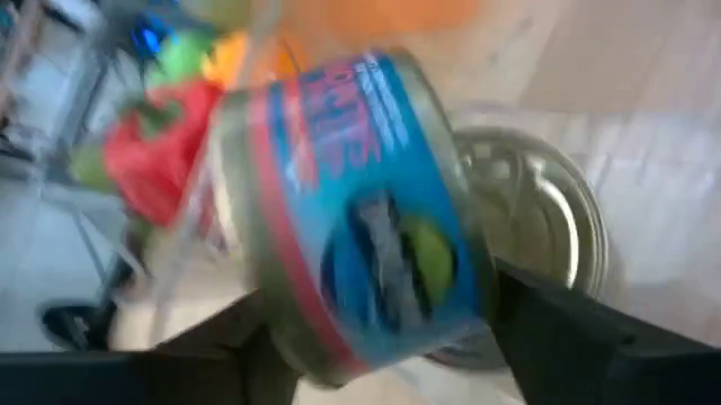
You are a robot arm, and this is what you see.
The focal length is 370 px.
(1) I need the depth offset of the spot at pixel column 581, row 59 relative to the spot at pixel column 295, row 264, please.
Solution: approx. 9.6 centimeters
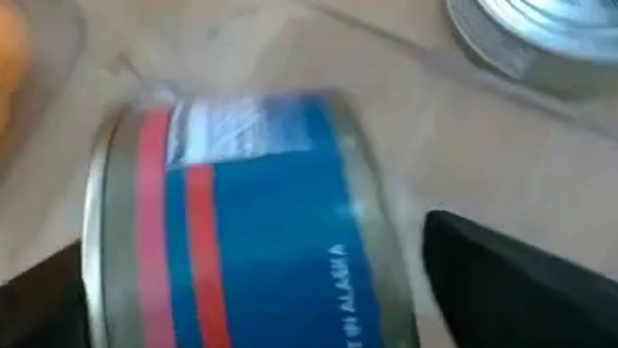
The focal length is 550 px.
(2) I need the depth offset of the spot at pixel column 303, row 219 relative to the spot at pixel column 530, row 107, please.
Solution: approx. -13.4 centimeters
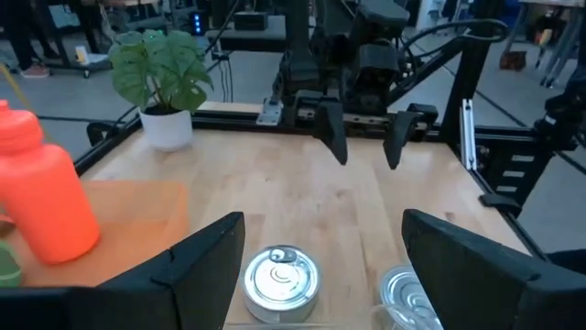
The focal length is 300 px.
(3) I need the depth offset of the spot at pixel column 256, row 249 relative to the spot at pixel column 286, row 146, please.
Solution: approx. -24.7 centimeters
